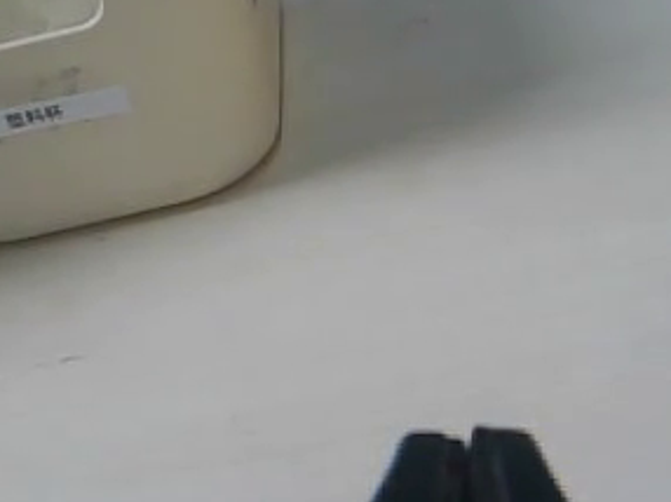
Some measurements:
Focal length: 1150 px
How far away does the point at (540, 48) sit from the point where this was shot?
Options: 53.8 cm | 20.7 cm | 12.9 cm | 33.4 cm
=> 53.8 cm
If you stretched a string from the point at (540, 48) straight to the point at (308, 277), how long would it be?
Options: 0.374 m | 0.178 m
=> 0.178 m
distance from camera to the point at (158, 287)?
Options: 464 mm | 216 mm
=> 464 mm
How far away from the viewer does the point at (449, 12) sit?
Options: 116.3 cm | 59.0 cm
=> 59.0 cm
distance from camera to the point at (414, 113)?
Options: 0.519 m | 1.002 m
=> 0.519 m
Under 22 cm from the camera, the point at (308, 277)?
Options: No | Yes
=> No
